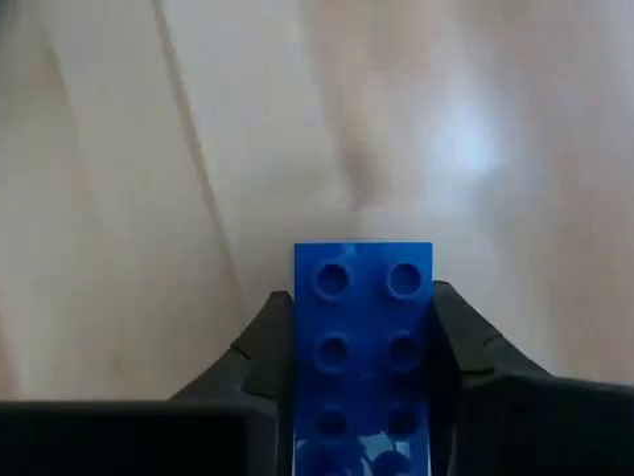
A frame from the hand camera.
Which sits further from the lens, the point at <444, 319> or the point at <259, 258>?
=> The point at <259, 258>
Camera-to-point at <172, 70> range in cm? Roughly is fine.
=> 14 cm
depth from camera for the point at <213, 303>
(Unit: cm) Roughly is fine.
=> 14 cm
